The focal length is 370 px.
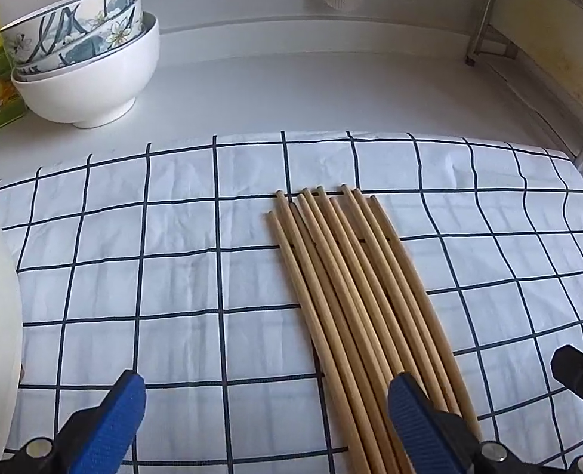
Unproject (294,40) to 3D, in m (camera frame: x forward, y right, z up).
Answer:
(0.365, 0.006, 0.218)

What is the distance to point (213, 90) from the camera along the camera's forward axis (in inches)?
12.69

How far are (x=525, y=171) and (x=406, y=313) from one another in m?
0.173

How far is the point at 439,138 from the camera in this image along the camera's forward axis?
256 mm

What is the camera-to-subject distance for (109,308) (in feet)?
0.605

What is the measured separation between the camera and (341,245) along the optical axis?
0.707 ft

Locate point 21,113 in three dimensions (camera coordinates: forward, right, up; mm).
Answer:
(304, -290, 147)

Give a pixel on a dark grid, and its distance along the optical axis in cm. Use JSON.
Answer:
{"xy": [179, 296], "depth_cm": 19.2}

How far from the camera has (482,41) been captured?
38.9cm

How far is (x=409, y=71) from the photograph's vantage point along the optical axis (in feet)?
1.216

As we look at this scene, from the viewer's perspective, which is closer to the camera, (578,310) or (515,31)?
(578,310)

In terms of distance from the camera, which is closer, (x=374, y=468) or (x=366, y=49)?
(x=374, y=468)

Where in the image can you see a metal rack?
(559,57)

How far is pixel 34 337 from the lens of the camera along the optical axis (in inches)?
6.68

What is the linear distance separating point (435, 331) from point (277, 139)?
0.519ft

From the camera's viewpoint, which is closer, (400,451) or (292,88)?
(400,451)

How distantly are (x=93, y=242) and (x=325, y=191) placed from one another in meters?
0.155

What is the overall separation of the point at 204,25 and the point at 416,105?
0.229 metres

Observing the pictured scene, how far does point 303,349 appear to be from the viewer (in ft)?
0.588
